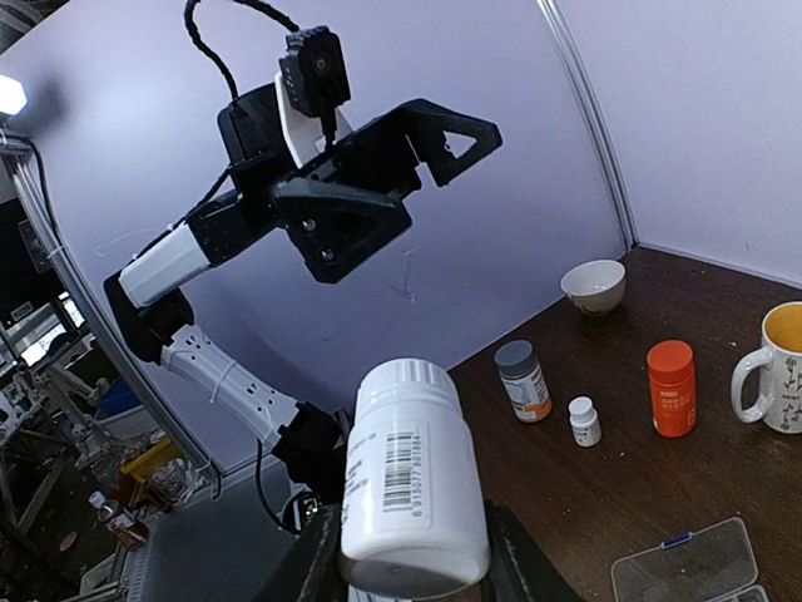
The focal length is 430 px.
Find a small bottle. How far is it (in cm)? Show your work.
Position in the image: (516, 363)
Edges: (506, 388), (541, 374)
Size in pixels = √((541 - 506)² + (388 - 374)²) = 38 px
True size ≈ 4.8 cm
Distance from the camera = focal length × true size / size in pixels = 430 × 4.8 / 38 = 54.3 cm
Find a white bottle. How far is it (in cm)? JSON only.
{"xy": [414, 542], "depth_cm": 6.8}
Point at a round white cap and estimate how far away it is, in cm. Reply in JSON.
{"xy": [580, 408], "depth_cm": 45.4}
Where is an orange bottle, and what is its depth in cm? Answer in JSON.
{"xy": [672, 373], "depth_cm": 36.9}
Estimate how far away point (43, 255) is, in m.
0.629
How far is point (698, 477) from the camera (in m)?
0.349
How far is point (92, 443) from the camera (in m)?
1.012
